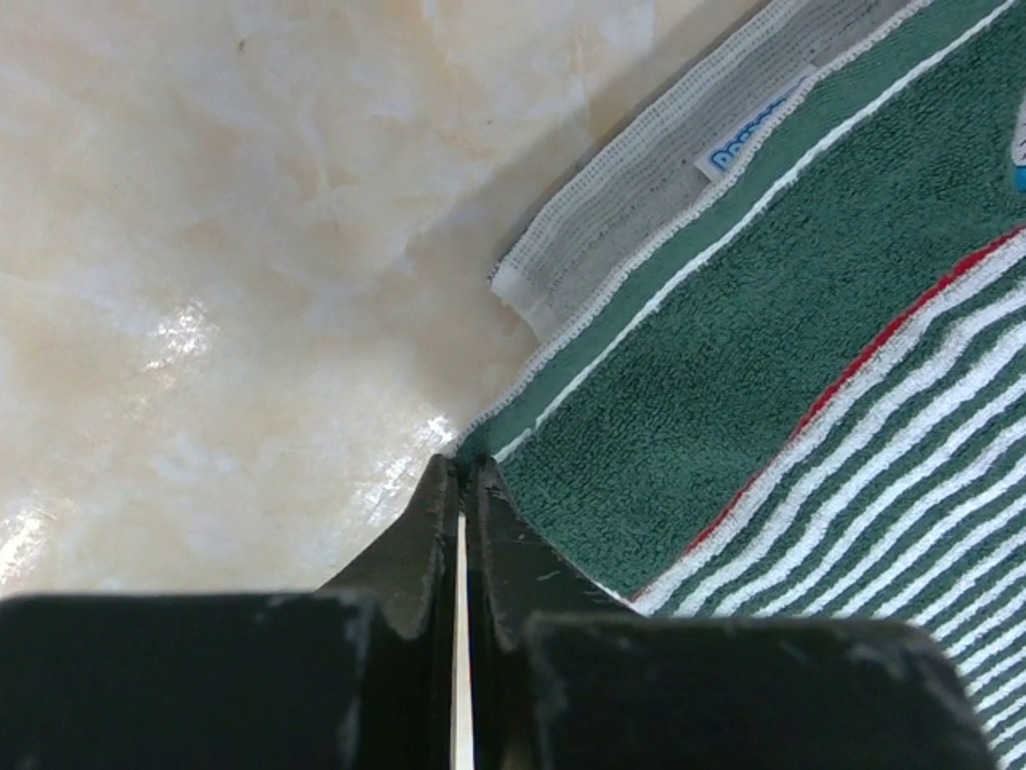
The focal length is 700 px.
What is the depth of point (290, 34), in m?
0.140
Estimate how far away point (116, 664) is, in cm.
3.1
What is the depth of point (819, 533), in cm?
22.8
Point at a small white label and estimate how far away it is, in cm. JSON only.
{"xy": [715, 161], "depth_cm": 17.0}
